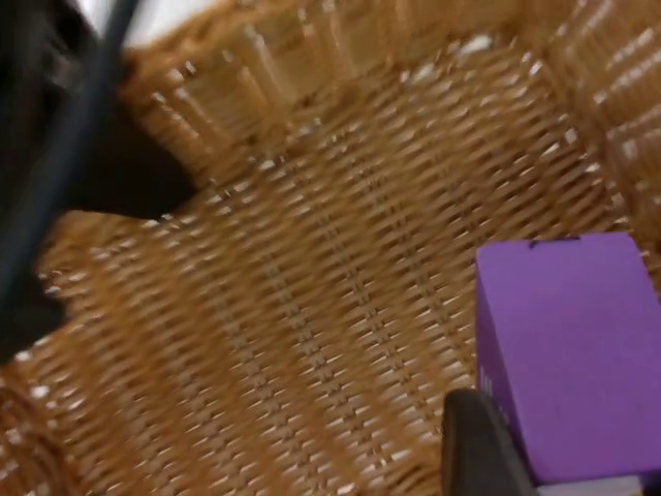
Point to the purple block, then give the depth in cm. If something is missing from the image, reply "can't see it".
Answer:
(568,351), 9.7cm
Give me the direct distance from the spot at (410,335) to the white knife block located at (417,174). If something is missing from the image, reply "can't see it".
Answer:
can't see it
